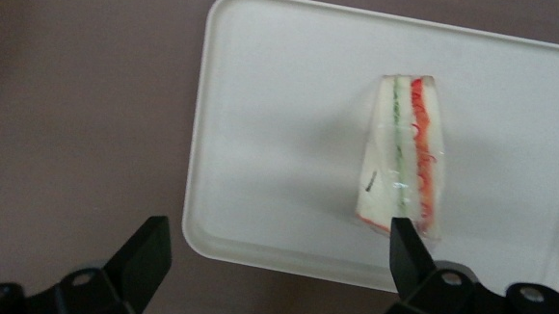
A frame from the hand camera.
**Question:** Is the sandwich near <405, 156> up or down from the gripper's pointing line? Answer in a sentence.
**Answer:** To aim directly at the sandwich near <405, 156>, the end effector must shift, in its own frame, down.

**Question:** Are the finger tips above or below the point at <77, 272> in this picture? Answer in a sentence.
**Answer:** The finger tips appear above the point at <77, 272> in the picture.

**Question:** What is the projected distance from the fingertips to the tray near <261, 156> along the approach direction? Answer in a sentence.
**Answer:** The tray near <261, 156> lies ahead of the gripper tips, along the gripper axis, by 7.9 inches.

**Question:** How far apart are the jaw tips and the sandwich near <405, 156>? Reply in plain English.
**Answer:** Straight-line range from the fingertips to the sandwich near <405, 156>: 7.9 inches.

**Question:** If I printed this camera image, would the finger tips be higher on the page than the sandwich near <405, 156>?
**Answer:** No.

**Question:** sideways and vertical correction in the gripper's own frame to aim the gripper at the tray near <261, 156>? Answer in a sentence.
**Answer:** The in-plane displacement from the gripper axis to the tray near <261, 156> amounts to 1.4 inches to the left and 1.3 inches down.

